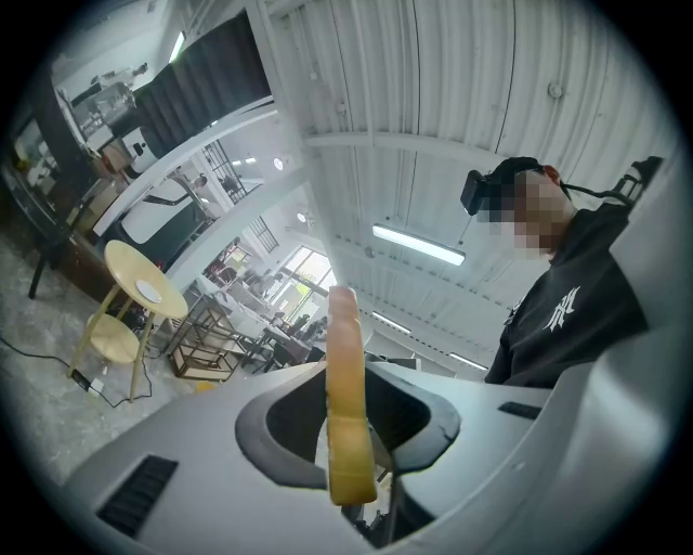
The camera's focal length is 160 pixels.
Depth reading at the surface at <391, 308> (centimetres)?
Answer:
421 centimetres
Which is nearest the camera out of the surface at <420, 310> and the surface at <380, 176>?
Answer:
The surface at <380, 176>
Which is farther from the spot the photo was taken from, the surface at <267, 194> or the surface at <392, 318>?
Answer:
The surface at <392, 318>
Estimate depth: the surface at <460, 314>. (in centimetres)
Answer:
278 centimetres
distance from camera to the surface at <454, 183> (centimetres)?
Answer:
129 centimetres
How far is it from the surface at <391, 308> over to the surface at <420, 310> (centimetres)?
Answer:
84 centimetres
